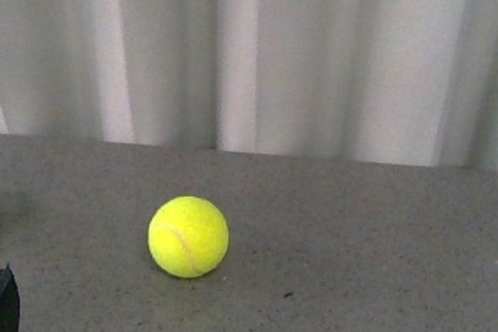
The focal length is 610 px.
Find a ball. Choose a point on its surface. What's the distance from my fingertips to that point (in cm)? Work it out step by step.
Where the fingertips would meet: pixel (259, 291), depth ~ 10.0 cm
Ball: pixel (189, 230), depth ~ 50.0 cm
Ahead = object depth - fingertip depth = 50.0 - 10.0 = 40.0 cm
Right of the fingertips ~ -2.7 cm
Down from the fingertips ~ 4.0 cm
Distance = sqrt(ahead**2 + right**2 + down**2) = sqrt(40.0**2 + (-2.7)**2 + 4.0**2) = 40.3 cm
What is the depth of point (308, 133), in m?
0.721
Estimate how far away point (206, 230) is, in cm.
50.7
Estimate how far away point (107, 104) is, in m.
0.723
